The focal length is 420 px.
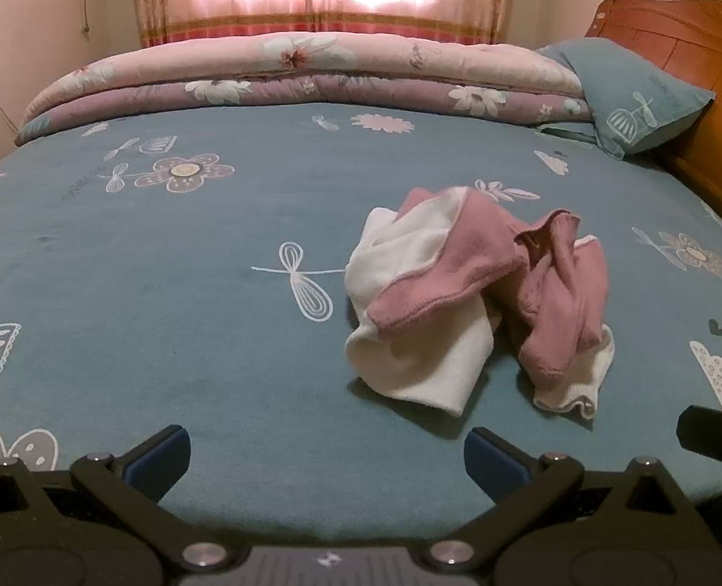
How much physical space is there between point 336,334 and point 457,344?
110 mm

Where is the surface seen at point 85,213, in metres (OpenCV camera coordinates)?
(-0.404, -0.127, 0.517)

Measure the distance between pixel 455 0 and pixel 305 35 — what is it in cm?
165.0

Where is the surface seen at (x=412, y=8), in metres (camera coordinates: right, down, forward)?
(0.334, -1.685, 2.053)

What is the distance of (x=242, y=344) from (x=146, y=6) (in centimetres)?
258.9

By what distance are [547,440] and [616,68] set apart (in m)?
1.228

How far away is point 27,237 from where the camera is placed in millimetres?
460

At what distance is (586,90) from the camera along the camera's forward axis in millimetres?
1005

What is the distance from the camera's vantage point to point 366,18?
208.0cm

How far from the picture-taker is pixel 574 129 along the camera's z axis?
1061 mm

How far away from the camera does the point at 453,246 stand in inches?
12.44

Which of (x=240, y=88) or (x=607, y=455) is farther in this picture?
(x=240, y=88)

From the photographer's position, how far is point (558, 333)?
313mm

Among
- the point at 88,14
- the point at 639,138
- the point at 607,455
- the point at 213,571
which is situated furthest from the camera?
the point at 88,14

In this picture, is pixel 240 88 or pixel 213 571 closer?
pixel 213 571

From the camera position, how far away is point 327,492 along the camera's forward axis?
9.89 inches

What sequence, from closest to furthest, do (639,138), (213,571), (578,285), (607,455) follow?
(213,571) → (607,455) → (578,285) → (639,138)

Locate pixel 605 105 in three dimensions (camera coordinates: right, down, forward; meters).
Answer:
(0.698, -0.541, 0.957)

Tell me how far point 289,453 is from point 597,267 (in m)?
0.357

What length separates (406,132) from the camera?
0.888 m

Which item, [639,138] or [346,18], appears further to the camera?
[346,18]

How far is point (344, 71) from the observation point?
102.2 centimetres

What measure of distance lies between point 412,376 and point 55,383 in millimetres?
301
